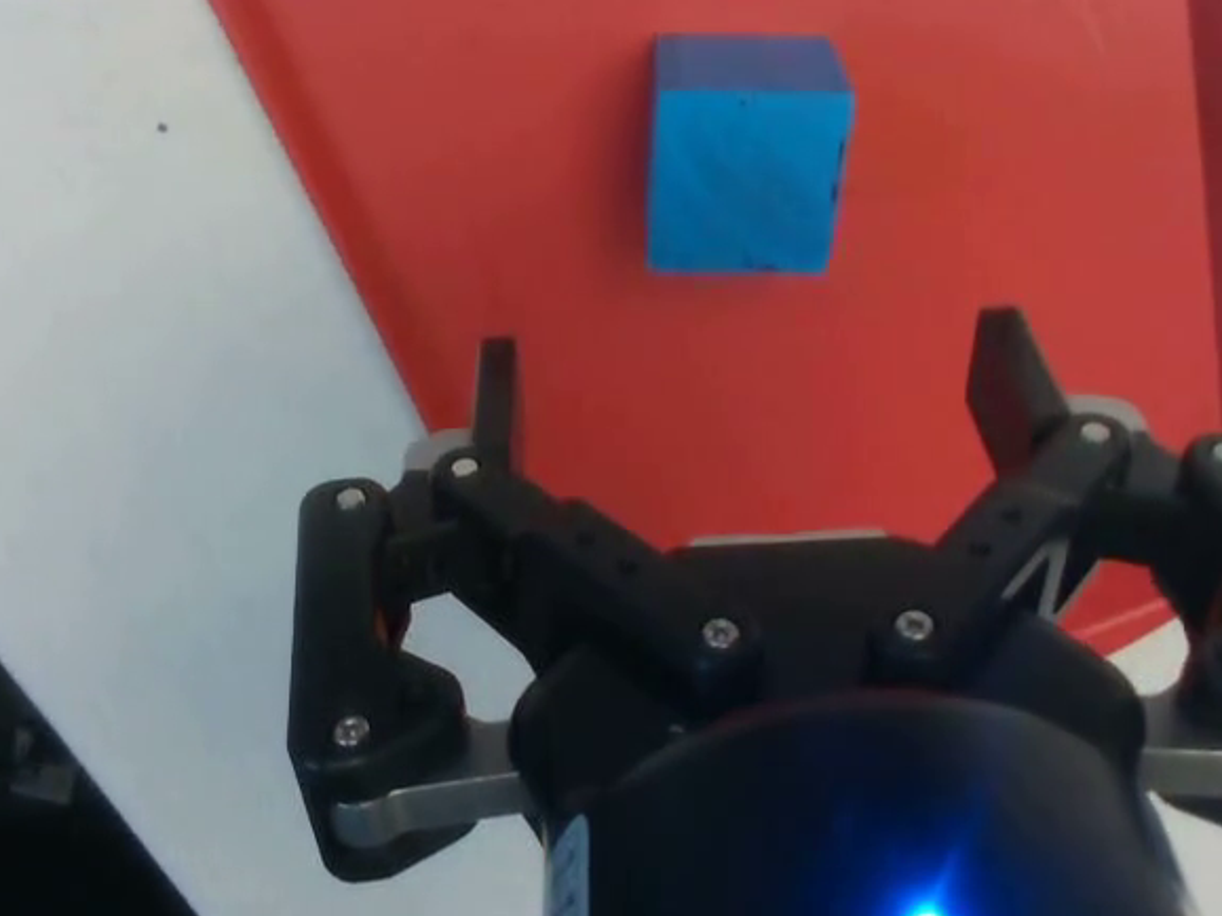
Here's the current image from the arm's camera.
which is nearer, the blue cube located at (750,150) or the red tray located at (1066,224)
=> In the comparison between the blue cube located at (750,150) and the red tray located at (1066,224), the closer to the camera is the blue cube.
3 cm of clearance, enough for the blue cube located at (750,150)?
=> no
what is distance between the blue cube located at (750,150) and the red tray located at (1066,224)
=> The estimated distance from the red tray located at (1066,224) to the blue cube located at (750,150) is 12 cm.
